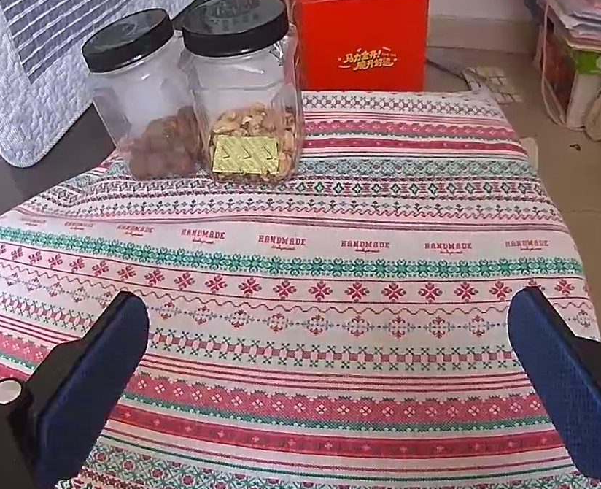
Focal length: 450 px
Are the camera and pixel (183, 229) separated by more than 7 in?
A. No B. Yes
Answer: B.
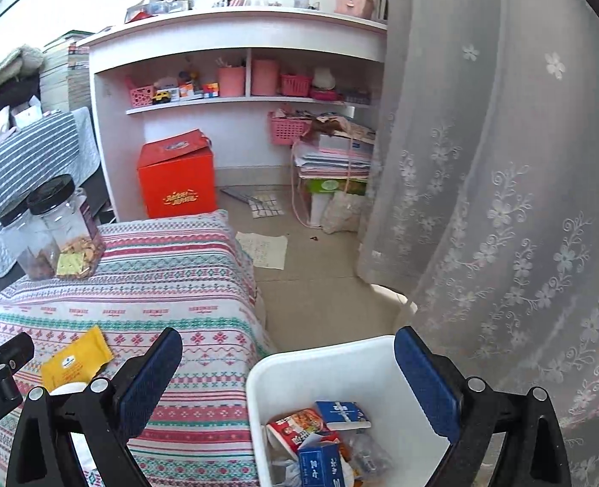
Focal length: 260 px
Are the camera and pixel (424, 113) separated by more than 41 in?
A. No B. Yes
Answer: A.
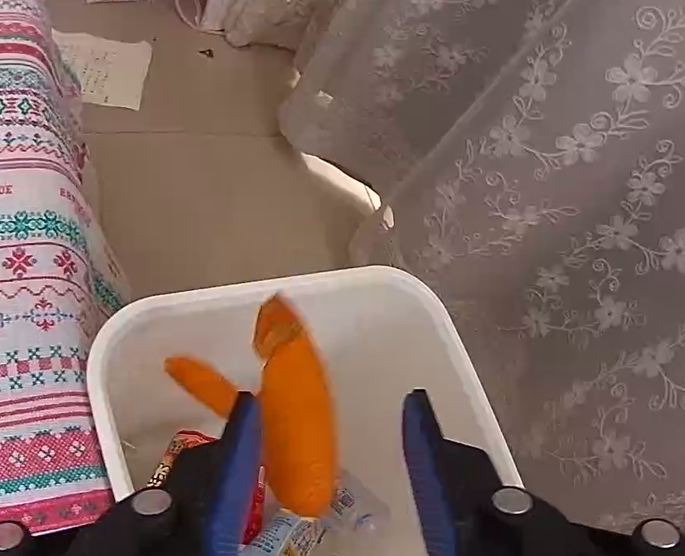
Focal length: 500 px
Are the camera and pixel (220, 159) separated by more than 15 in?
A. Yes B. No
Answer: A.
